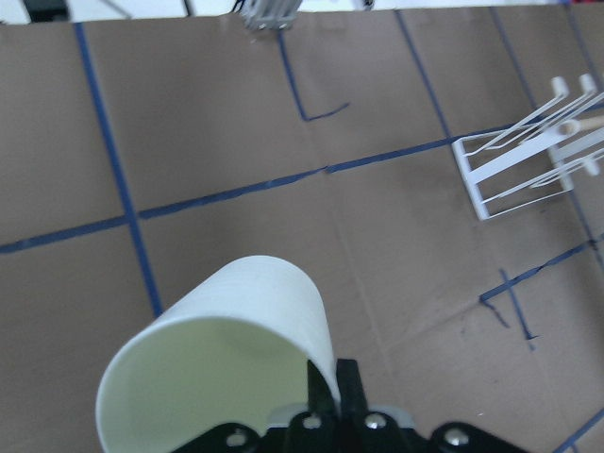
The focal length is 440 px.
Q: How far off is the surface at (444, 394) from whoever took this picture, in metres?
A: 0.568 m
Q: How far back is the surface at (497, 26) relative to the surface at (210, 324), as seen by the camera, in metres?
A: 0.633 m
Q: The surface at (567, 226) is how far from the camera, in metres?
A: 0.767 m
Q: The surface at (22, 310) to the surface at (538, 67), how far, in metres?
A: 0.942 m
Q: Which sits in front relative to the camera, the surface at (538, 67) or the surface at (205, 359)?
A: The surface at (205, 359)
Q: Estimate how far from the lens the surface at (22, 310) is. Use metres.
A: 0.405 m
Q: How far apart, point to point, are the surface at (210, 324) and the surface at (567, 226), in metres?
A: 0.758 m
